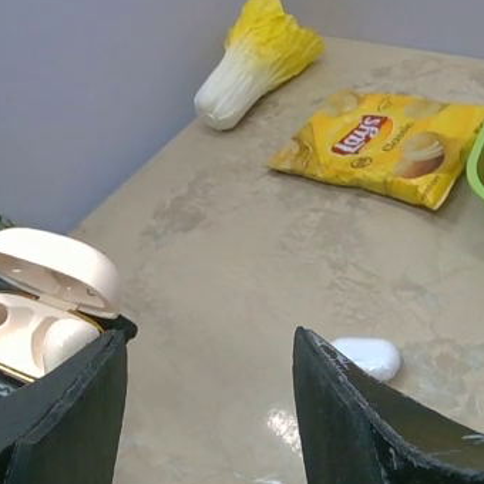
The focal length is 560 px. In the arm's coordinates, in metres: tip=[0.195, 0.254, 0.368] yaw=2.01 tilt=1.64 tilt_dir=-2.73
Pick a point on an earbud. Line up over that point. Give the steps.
Earbud: pixel (67, 336)
Where the gripper would land: below the picture
Gap right in the picture ~ -0.035 m
Gap up in the picture ~ 0.003 m
Picture right, in the arm's axes = (cos(yaw), sin(yaw)) = (cos(2.01), sin(2.01)) = (-0.425, 0.905)
Picture up, in the arm's axes = (-sin(yaw), cos(yaw)) = (-0.905, -0.425)
Move = gap right * picture right + gap up * picture up = -0.035 * (-0.425, 0.905) + 0.003 * (-0.905, -0.425) = (0.012, -0.033) m
New position = tip + move = (0.195, 0.254) + (0.012, -0.033) = (0.207, 0.221) m
Length of the move = sqrt(0.012**2 + (-0.033)**2) = 0.035 m
Lined up before moving (within 0.02 m)? 0.035 >= 0.02, so no
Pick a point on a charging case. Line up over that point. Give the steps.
Charging case: pixel (67, 279)
Where the gripper would land: below the picture
Gap right in the picture ~ -0.036 m
Gap up in the picture ~ 0.020 m
Picture right, in the arm's axes = (cos(yaw), sin(yaw)) = (cos(2.01), sin(2.01)) = (-0.425, 0.905)
Picture up, in the arm's axes = (-sin(yaw), cos(yaw)) = (-0.905, -0.425)
Move = gap right * picture right + gap up * picture up = -0.036 * (-0.425, 0.905) + 0.020 * (-0.905, -0.425) = (-0.003, -0.041) m
New position = tip + move = (0.195, 0.254) + (-0.003, -0.041) = (0.192, 0.213) m
Length of the move = sqrt((-0.003)**2 + (-0.041)**2) = 0.041 m
Lined up before moving (within 0.02 m)? 0.041 >= 0.02, so no
